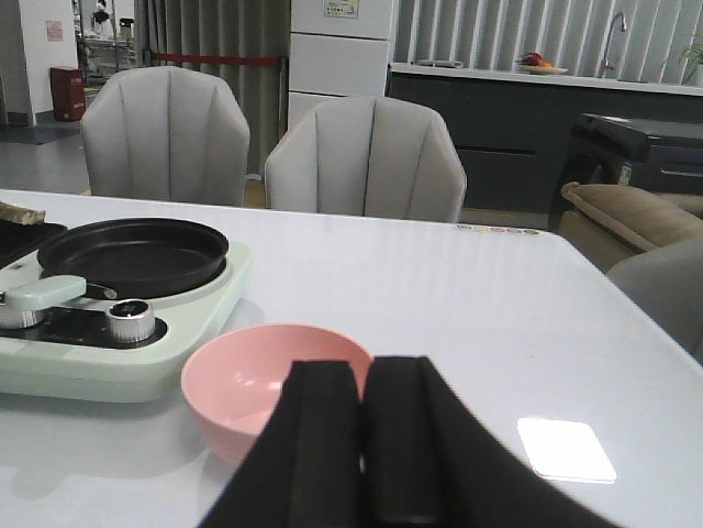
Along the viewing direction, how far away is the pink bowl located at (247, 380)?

41.1 cm

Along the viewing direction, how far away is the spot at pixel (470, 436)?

8.3 cm

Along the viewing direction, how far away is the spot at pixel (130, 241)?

56.7 cm

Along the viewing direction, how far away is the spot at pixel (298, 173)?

130.0 cm

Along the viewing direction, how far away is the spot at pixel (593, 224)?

149.7 cm

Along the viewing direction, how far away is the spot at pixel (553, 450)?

40.4 cm

